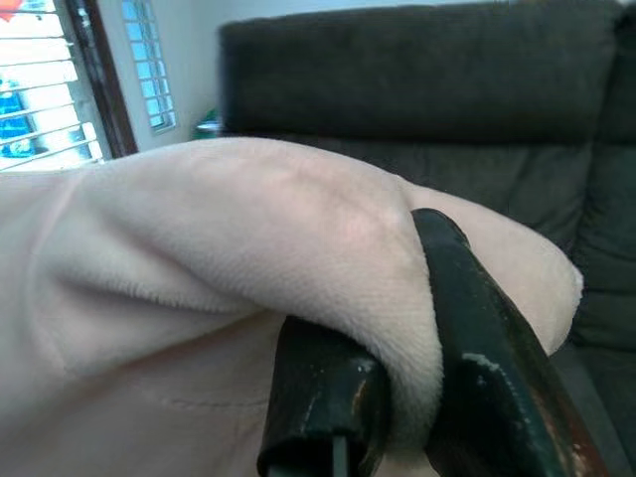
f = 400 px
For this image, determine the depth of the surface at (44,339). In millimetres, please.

83 mm

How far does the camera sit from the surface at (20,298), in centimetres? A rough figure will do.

9 cm

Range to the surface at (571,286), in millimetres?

98 mm

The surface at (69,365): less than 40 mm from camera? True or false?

false

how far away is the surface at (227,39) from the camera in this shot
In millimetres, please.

814 mm

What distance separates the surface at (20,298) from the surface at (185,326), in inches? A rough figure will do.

2 in

